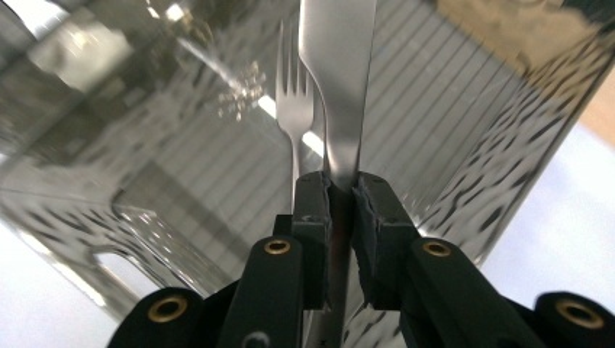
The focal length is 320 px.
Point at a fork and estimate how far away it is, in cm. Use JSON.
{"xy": [295, 83], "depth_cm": 20.2}
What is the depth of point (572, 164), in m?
0.206
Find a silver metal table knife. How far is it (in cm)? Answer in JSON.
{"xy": [335, 21], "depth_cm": 8.3}
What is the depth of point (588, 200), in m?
0.203
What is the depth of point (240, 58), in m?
0.201
